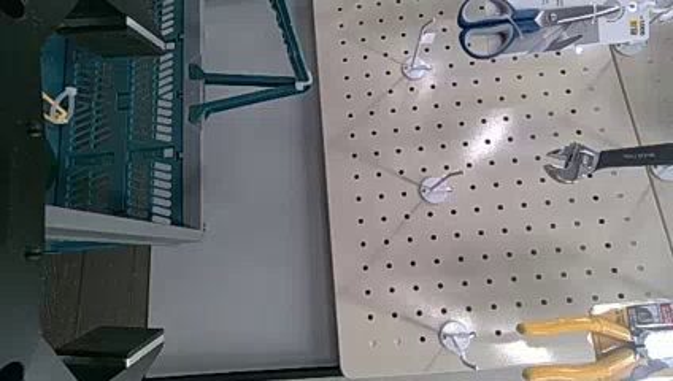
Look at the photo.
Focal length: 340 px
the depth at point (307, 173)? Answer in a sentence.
Along the camera's viewing axis, point (307, 173) is 48.5 cm out.
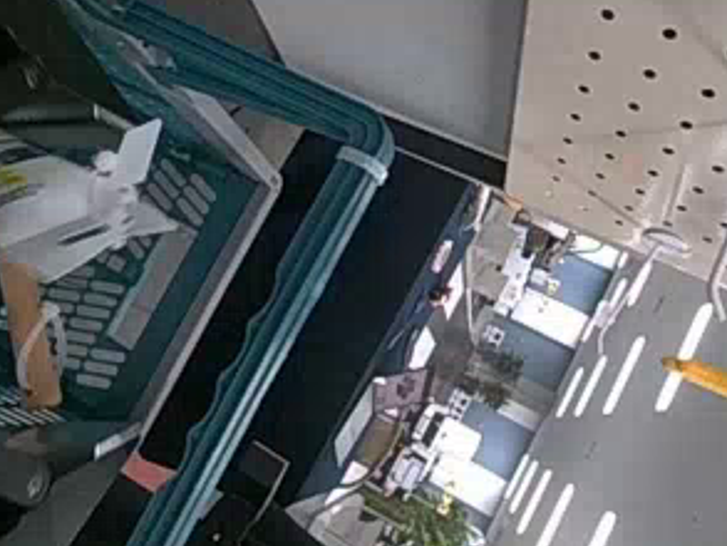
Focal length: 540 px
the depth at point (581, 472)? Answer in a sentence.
Along the camera's viewing axis, point (581, 472) is 407.7 cm out.
